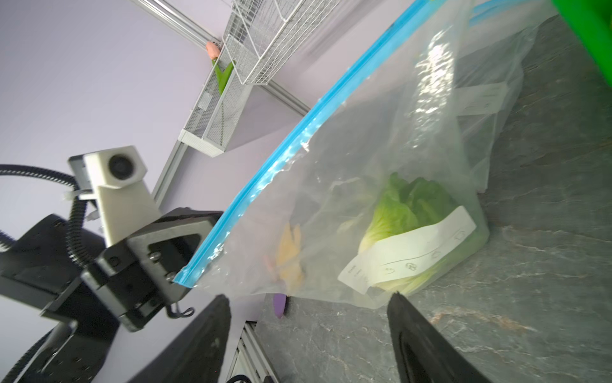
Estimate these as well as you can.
distance camera to the spot at pixel column 218, row 122 = 52.3 centimeters
the spot at pixel column 526, row 334 depth from viewpoint = 22.5 centimeters
distance from camera to the spot at pixel column 136, row 236 = 17.0 centimeters
the spot at pixel column 65, row 293 z distance from camera = 18.3 centimeters
camera range to the spot at pixel column 224, row 224 = 13.8 centimeters
the spot at pixel column 561, row 75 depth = 28.0 centimeters
the spot at pixel column 53, row 310 range from camera = 17.8 centimeters
distance between the spot at pixel column 218, row 122 and the spot at pixel column 561, row 75 = 60.3 centimeters
